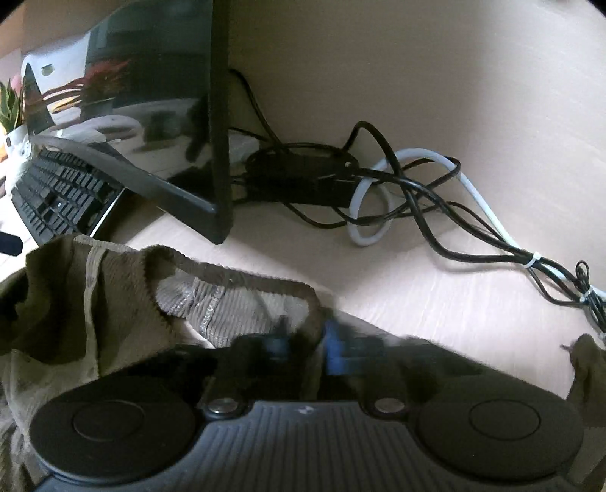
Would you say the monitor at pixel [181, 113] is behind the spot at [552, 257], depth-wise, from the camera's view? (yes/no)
No.

